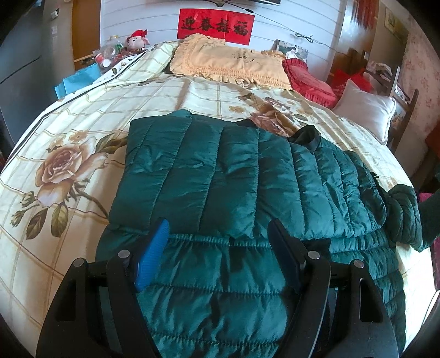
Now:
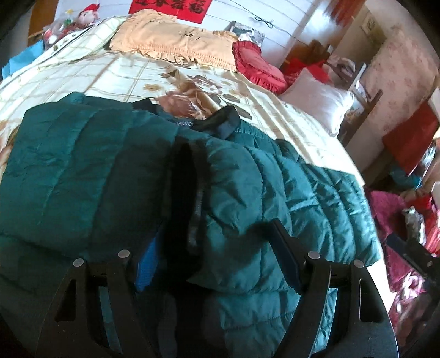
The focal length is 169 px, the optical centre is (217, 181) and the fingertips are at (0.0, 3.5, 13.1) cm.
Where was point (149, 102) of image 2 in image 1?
[251, 123]
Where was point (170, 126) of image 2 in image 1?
[284, 141]
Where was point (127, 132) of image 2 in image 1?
[258, 145]
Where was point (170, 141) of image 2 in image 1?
[289, 151]
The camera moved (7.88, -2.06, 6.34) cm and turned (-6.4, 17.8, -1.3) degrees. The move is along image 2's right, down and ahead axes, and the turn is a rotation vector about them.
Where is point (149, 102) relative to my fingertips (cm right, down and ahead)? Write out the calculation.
Same point in image 1: (251, 123)
Lens distortion: too large to triangulate
Depth: about 22.3 cm
Right of the camera: about -10.3 cm
Down from the camera: about -11.9 cm
From the fingertips = (right, down, depth) - fingertips = (-10.3, -11.9, 22.3) - (0.0, 3.5, 13.1) = (-10.3, -15.4, 9.2) cm
If I closed now, would that point be between the fingertips? no
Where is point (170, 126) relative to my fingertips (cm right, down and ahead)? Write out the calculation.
Same point in image 1: (284, 141)
Lens distortion: too large to triangulate
Depth: about 17.3 cm
Right of the camera: about -5.1 cm
Down from the camera: about -5.9 cm
From the fingertips = (right, down, depth) - fingertips = (-5.1, -5.9, 17.3) - (0.0, 3.5, 13.1) = (-5.1, -9.4, 4.2) cm
If I closed now, would that point be between the fingertips? no
